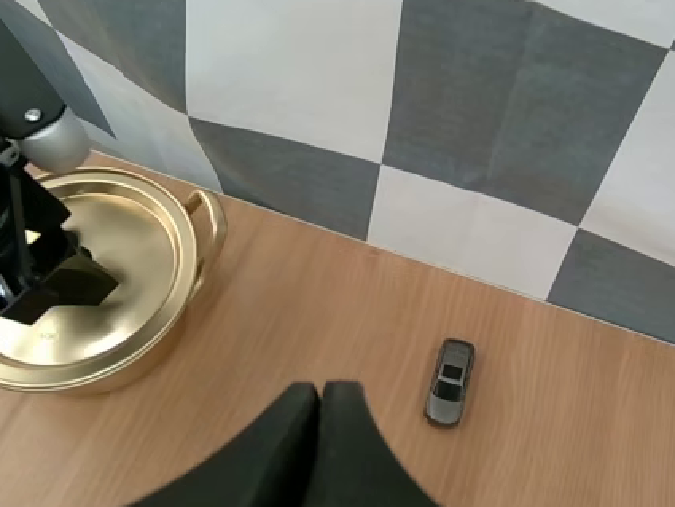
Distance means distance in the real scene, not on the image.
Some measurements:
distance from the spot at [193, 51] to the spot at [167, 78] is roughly 1.5 in
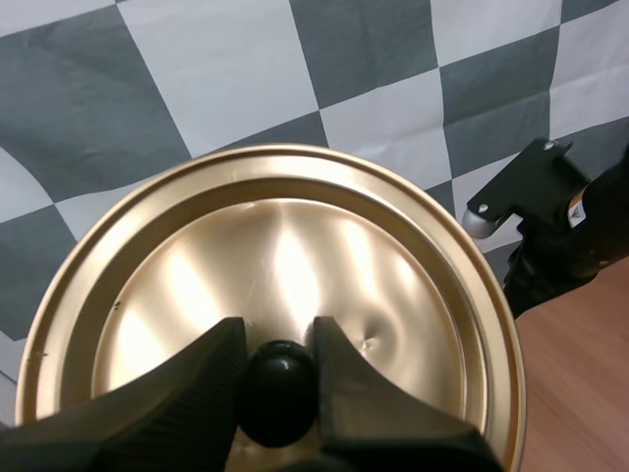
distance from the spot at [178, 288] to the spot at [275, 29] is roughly 13.7 in
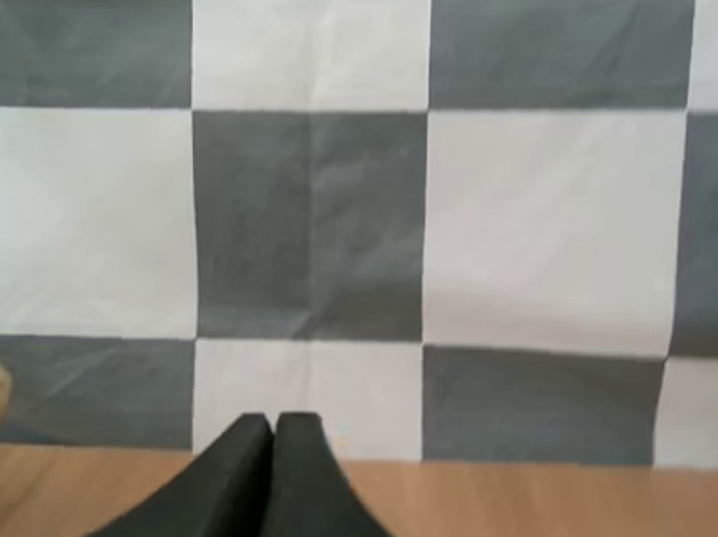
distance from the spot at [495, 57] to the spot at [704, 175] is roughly 5.8 in
